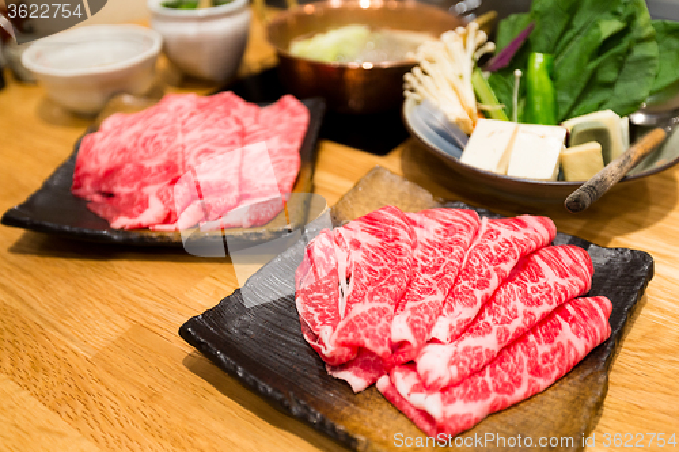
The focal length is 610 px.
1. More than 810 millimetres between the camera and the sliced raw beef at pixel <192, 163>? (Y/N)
N
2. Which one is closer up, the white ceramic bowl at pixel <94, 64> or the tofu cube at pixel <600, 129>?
the tofu cube
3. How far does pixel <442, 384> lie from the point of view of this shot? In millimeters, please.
325 millimetres
